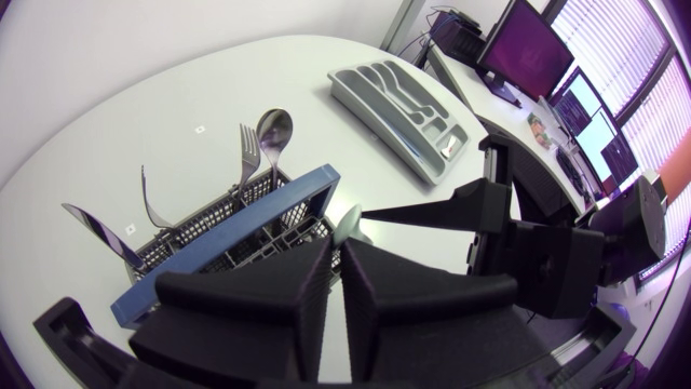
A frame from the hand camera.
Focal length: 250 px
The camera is 36.6 cm above the table.
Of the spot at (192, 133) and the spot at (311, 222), the spot at (192, 133) is lower.
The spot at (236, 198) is 11.2 cm above the table.
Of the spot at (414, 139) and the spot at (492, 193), the spot at (414, 139) is lower.
